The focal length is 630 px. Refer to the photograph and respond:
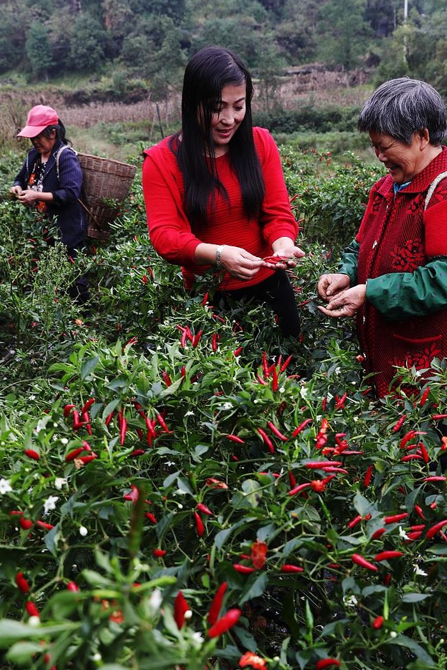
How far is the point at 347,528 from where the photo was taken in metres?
1.14

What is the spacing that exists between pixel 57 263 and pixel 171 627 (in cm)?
268

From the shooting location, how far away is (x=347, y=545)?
1080 mm

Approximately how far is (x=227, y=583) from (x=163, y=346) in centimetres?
106

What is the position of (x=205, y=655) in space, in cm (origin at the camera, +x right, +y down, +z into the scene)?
(-2, 36, 70)

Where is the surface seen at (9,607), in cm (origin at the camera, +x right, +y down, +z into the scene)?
(-44, 56, 129)

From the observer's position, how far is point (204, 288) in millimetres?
2346

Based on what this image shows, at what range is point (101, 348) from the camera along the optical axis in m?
1.62

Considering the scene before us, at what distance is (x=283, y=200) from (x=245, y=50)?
3703cm

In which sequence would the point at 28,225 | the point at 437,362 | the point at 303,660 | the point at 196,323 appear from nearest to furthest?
the point at 303,660, the point at 437,362, the point at 196,323, the point at 28,225

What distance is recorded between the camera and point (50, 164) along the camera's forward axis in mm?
4319

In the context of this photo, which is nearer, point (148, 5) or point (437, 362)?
point (437, 362)

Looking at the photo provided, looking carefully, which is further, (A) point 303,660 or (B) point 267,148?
(B) point 267,148

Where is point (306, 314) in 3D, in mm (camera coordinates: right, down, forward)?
(336, -84, 2557)

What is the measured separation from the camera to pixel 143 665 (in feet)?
2.14

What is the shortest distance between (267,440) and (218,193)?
133 cm

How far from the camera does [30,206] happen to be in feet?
14.4

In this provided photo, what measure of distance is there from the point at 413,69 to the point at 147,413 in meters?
30.9

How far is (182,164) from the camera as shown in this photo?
2275 mm

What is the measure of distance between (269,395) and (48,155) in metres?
3.63

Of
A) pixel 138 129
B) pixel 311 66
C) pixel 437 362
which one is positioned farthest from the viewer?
pixel 311 66

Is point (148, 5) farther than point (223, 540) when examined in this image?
Yes

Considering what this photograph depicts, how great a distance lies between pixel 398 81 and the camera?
1.89 m
